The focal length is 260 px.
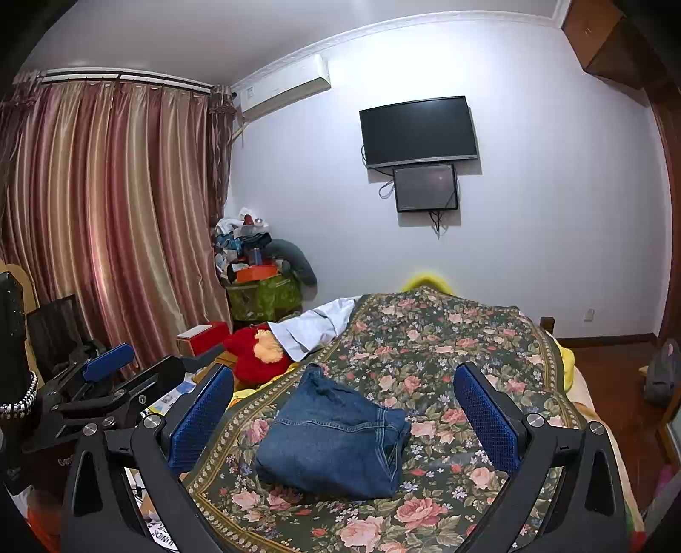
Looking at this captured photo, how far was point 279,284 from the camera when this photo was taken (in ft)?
6.213

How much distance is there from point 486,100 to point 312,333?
1.745 m

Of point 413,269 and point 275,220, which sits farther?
point 275,220

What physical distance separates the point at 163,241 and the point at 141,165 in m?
0.619

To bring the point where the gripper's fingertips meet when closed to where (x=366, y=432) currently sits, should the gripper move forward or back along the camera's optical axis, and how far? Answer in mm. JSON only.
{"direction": "forward", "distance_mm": 260}

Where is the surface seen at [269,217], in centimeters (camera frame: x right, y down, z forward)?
(-62.6, -59.5, 211.9)

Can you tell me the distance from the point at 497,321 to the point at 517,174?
110.8 centimetres

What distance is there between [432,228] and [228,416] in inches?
61.35

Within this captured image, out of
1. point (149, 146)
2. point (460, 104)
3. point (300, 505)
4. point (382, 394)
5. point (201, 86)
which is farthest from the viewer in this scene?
point (201, 86)

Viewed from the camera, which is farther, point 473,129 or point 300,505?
point 473,129

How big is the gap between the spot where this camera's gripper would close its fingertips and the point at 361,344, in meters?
0.734

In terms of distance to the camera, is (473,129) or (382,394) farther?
(473,129)

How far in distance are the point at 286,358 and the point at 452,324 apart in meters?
0.585

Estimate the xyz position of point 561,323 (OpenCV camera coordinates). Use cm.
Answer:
(154.4, 26.0, 136.0)

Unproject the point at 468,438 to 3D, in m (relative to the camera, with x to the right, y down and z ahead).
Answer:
(0.226, 0.273, 0.372)

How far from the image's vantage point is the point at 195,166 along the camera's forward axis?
177.7cm

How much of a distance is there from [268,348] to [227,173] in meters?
1.968

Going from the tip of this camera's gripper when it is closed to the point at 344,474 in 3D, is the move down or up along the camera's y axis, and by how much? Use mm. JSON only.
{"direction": "down", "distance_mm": 232}

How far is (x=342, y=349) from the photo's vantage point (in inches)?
32.84

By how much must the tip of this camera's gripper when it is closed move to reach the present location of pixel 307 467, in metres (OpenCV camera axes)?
(-0.055, 0.236, 0.194)

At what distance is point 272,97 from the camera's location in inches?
65.77

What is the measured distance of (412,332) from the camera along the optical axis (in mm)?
867

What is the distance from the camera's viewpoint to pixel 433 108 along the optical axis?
1.306m

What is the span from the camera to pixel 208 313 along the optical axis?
1820 mm

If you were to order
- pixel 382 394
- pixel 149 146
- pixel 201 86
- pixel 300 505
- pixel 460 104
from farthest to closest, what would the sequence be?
1. pixel 201 86
2. pixel 149 146
3. pixel 460 104
4. pixel 382 394
5. pixel 300 505

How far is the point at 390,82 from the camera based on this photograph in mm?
1399

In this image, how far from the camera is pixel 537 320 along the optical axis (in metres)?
1.441
